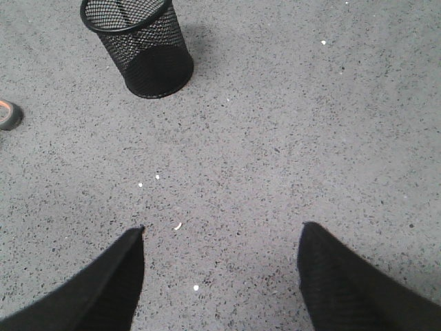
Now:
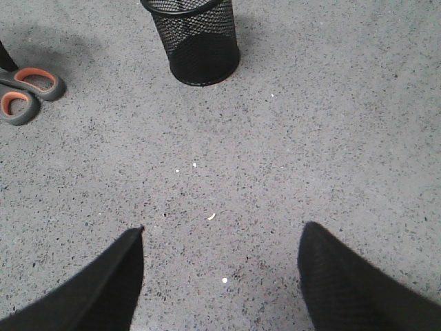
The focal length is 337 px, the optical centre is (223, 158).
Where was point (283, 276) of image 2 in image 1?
[252, 275]
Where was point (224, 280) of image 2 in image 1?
[196, 287]
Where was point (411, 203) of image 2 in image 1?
[367, 188]
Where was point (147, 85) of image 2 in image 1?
[104, 103]
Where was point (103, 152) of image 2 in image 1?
[65, 175]
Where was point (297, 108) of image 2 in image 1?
[252, 110]
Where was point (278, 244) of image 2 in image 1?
[244, 245]
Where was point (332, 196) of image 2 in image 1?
[292, 191]
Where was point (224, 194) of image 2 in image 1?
[189, 202]
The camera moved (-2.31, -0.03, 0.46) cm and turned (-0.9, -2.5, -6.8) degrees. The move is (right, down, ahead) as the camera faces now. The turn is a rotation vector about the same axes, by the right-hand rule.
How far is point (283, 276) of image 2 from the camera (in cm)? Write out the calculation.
Same point in image 1: (252, 275)
Lens distortion: small
With the camera's turn undone = (252, 275) rotated by (0.9, 2.5, 6.8) degrees = (253, 273)
Disparity in x = 253 − 283 = -30 px
Pixels from centre = 253 − 223 = 30 px
Depth = (focal length × move right − pixels from centre × move ahead) ÷ disparity = (337 × (-2.31) − 30 × 0.46) ÷ (-30) = (-778.47 − 13.8) ÷ (-30) = -792.27 ÷ (-30) = 26.4 cm
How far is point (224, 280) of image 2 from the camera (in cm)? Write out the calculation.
Same point in image 1: (196, 287)
Lens distortion: small
With the camera's turn undone = (196, 287) rotated by (0.9, 2.5, 6.8) degrees = (196, 277)
Disparity in x = 196 − 224 = -28 px
Pixels from centre = 196 − 223 = -27 px
Depth = (focal length × move right − pixels from centre × move ahead) ÷ disparity = (337 × (-2.31) − (-27) × 0.46) ÷ (-28) = (-778.47 − (-12.42)) ÷ (-28) = -766.05 ÷ (-28) = 27.4 cm
